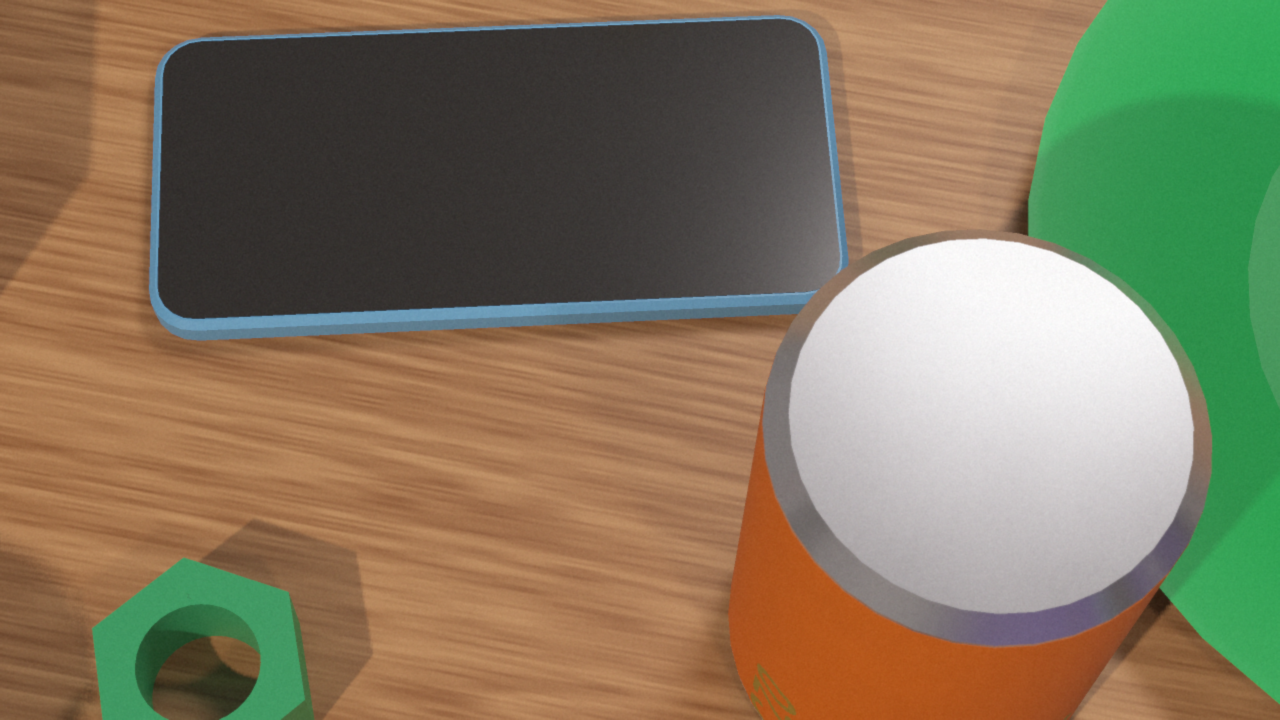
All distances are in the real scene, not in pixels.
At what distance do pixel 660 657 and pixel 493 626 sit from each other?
0.04m

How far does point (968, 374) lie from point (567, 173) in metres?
0.15

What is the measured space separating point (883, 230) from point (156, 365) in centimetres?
16.1

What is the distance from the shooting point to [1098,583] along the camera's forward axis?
14.85 inches

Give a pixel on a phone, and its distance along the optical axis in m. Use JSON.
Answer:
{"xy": [493, 177], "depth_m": 0.520}

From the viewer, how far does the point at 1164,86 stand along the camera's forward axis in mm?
526

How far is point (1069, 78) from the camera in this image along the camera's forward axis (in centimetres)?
52.0

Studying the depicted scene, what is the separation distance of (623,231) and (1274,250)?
142 mm

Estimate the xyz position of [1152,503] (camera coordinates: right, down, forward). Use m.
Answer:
(0.082, 0.023, 0.383)

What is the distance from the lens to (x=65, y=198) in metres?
0.53

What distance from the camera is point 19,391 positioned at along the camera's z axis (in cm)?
50.6

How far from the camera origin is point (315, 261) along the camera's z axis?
1.676 ft

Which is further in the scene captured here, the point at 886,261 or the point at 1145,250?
the point at 1145,250

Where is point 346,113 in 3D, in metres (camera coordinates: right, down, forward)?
(-0.065, -0.054, 0.526)

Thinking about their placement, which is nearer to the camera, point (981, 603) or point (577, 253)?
point (981, 603)

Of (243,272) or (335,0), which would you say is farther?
(335,0)

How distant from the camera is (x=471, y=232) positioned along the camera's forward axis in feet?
1.69

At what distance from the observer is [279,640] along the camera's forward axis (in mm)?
463
